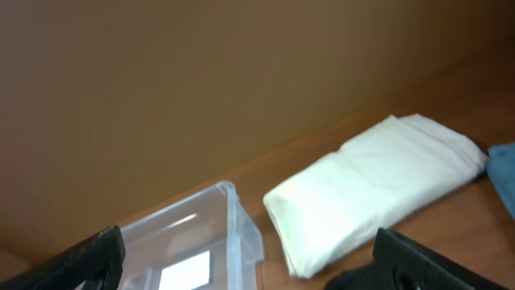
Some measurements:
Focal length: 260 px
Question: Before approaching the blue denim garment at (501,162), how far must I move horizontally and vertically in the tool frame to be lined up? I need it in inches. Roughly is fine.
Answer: right 13 inches, down 4 inches

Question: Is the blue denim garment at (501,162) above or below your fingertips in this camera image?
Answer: above

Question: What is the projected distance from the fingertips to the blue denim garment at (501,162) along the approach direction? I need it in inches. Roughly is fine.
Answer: 9 inches

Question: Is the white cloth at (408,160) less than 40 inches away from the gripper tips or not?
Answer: yes

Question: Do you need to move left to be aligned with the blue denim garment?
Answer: no

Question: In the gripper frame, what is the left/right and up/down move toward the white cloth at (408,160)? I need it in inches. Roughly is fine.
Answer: right 10 inches, down 5 inches

